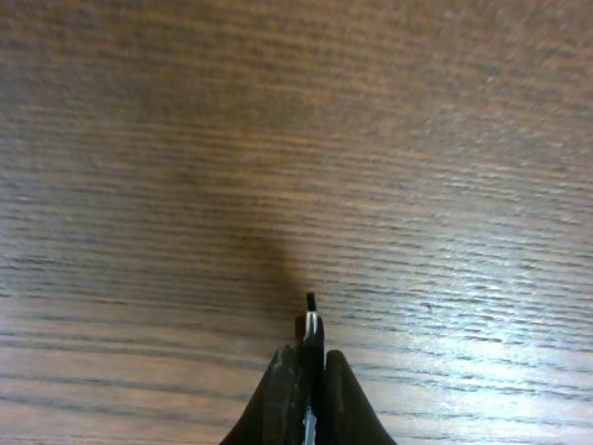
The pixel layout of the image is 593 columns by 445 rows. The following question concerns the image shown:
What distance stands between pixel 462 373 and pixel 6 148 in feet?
0.42

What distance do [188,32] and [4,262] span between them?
69 millimetres

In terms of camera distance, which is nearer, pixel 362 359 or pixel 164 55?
pixel 164 55

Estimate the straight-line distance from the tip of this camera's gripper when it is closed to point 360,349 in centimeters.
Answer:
1.9

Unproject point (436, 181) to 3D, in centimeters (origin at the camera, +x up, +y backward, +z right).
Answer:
(1.0, -9.3, 3.3)

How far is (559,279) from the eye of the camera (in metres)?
0.10

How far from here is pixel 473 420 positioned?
4.70 inches

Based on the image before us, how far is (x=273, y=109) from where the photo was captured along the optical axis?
0.285 ft

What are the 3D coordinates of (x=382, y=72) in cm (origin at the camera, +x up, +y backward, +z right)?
(3.2, -8.5, 1.9)

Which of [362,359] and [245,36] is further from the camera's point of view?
[362,359]

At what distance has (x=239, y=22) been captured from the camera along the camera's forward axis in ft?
0.27

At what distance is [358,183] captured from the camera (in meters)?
0.09

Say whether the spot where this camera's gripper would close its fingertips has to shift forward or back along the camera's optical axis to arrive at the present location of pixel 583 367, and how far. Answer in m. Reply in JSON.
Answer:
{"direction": "forward", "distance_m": 0.020}

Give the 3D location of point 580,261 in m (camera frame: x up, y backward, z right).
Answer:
(-0.010, -0.102, 0.076)

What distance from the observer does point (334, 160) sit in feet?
0.30

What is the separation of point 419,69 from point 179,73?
51mm

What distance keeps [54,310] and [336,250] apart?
0.234 ft

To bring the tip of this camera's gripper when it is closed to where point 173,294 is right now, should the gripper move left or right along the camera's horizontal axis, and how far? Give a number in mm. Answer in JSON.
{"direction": "left", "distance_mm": 35}

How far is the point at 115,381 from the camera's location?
0.361ft

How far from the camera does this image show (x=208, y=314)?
10.4 centimetres

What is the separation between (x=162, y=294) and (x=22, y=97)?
5.2cm

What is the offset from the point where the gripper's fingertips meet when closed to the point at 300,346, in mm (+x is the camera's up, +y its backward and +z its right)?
(5, 0, -4)

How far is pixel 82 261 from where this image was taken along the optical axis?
0.321ft

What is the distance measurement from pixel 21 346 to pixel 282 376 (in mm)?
73
